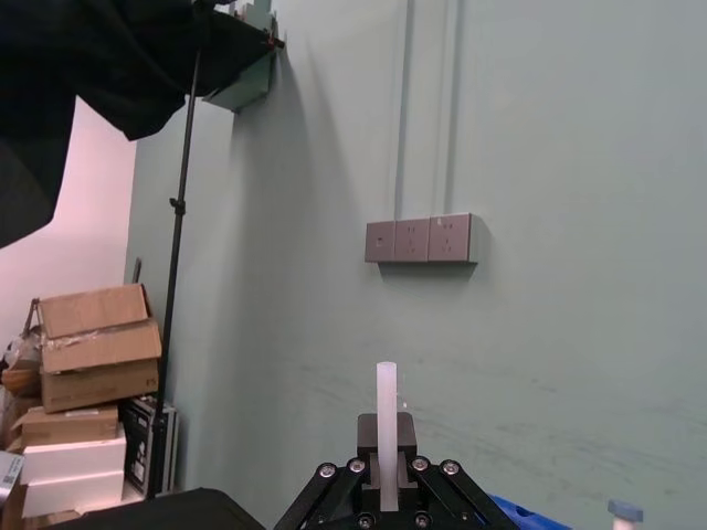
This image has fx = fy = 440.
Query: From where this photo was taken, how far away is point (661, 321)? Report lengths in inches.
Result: Point (661, 321) sits about 22.8 inches away.
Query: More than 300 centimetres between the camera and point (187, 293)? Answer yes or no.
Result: No.
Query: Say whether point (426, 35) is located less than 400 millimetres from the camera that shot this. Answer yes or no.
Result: No.
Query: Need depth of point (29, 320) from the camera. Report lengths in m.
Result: I'd say 1.710 metres.
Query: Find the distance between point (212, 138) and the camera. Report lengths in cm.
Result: Looks like 166.1 centimetres.
